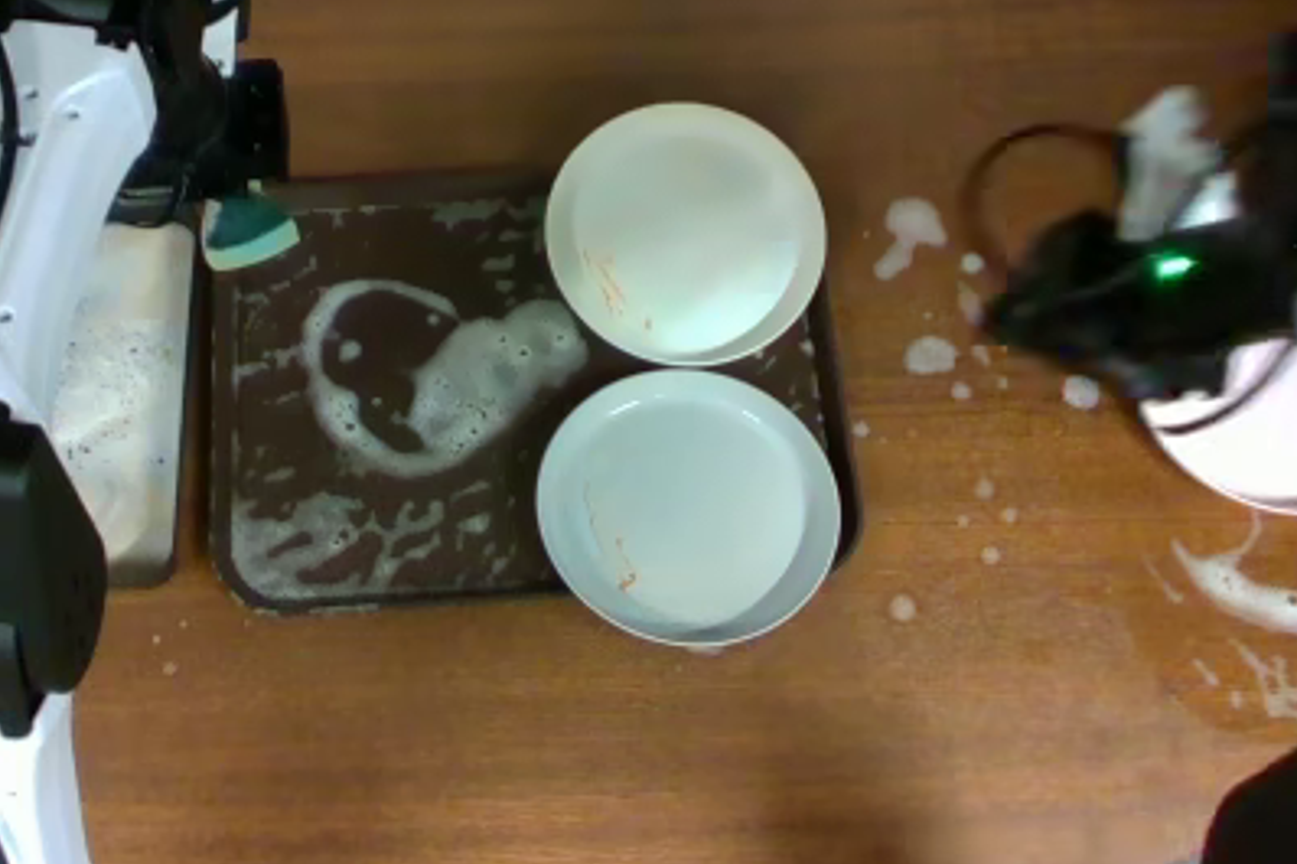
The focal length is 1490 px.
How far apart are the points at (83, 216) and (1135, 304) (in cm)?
46.3
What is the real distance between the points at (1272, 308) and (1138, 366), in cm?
8.6
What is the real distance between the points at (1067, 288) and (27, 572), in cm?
47.0
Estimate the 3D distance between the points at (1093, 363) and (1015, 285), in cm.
6.8
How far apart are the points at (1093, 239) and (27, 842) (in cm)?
53.7
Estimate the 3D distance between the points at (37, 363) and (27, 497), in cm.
6.2
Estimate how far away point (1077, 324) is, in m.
0.679
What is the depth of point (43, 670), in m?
0.529
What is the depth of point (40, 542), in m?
0.506
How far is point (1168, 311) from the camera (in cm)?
66.0
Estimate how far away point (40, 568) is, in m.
0.509
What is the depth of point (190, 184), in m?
0.782
